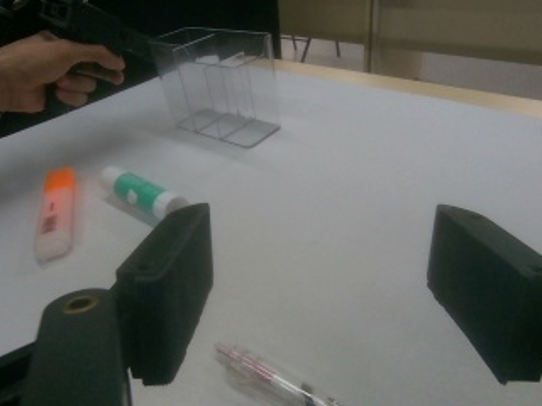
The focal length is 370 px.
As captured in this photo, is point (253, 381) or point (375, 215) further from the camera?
point (375, 215)

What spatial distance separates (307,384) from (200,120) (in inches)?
12.44

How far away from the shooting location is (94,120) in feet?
1.649

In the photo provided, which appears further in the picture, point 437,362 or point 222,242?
point 222,242

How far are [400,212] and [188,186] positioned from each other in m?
0.190

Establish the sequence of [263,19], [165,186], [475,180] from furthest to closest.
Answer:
[263,19] > [165,186] > [475,180]

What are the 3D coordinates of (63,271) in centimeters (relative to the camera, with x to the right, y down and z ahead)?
(-15.3, 5.1, 27.8)

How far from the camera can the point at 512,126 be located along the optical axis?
36.7cm

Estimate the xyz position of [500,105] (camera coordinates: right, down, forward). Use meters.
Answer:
(0.291, -0.124, 0.451)

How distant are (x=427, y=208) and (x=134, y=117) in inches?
15.25

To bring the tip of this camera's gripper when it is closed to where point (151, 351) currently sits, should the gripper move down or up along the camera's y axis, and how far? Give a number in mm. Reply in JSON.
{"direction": "down", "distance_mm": 21}

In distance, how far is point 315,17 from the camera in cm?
185.7

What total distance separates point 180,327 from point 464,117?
410 mm

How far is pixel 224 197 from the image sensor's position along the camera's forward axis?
1.077 ft

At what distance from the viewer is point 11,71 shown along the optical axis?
0.346 metres

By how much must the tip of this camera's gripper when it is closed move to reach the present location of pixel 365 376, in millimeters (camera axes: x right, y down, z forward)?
(35, 83, 75)

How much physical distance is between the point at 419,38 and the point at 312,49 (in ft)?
3.989

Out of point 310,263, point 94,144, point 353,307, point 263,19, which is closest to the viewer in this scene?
point 353,307

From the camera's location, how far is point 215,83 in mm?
368

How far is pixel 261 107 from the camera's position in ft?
1.168

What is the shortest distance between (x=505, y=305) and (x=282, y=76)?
531 millimetres

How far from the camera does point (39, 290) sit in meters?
0.266

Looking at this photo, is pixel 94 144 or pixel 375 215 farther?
pixel 94 144

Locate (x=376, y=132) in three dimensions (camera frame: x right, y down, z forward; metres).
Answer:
(0.113, -0.075, 0.387)

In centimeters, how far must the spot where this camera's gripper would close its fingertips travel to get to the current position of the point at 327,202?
19.6

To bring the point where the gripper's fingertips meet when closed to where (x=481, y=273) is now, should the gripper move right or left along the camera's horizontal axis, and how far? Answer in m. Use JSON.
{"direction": "right", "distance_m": 0.031}

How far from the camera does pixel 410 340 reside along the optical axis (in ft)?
0.654
